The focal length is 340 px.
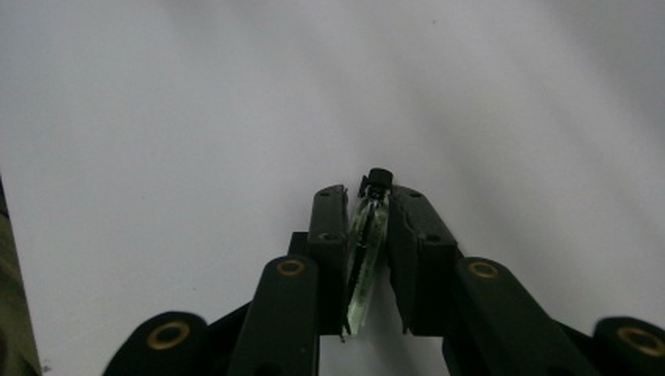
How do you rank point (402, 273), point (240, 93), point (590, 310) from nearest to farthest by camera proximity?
point (402, 273), point (590, 310), point (240, 93)

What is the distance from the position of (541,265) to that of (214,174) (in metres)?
0.114

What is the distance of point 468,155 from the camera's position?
119 mm

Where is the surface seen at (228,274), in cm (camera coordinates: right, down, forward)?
(-3.4, 2.9, 11.1)

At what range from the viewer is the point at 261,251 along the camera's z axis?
11.3 cm

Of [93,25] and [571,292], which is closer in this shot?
[571,292]

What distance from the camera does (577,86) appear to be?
0.411 ft

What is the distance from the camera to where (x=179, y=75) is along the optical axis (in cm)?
13.5

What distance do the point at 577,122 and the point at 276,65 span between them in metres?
0.114

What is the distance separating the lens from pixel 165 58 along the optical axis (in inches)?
5.43

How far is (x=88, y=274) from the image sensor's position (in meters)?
0.114

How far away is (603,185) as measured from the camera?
11.4 cm

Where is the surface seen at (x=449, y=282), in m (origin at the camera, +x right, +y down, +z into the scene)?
(0.024, 0.020, 0.071)

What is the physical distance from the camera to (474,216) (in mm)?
113

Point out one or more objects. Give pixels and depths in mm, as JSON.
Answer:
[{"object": "black cap", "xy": [381, 177], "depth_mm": 95}]

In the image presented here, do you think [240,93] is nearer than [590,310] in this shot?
No

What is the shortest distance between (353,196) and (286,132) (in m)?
0.042

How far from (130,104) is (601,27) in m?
0.186
